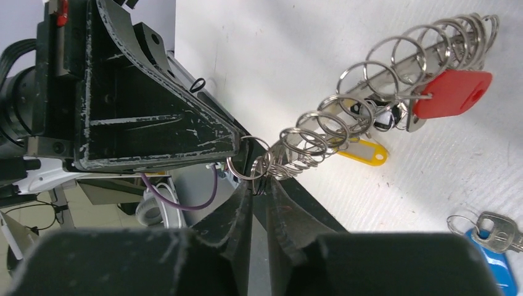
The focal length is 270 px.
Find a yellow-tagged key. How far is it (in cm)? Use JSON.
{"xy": [367, 152], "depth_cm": 24.5}
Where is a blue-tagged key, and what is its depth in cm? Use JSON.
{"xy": [496, 260], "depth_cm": 18.1}
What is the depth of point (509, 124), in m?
0.164
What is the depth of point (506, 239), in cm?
17.5
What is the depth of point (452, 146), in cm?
19.1
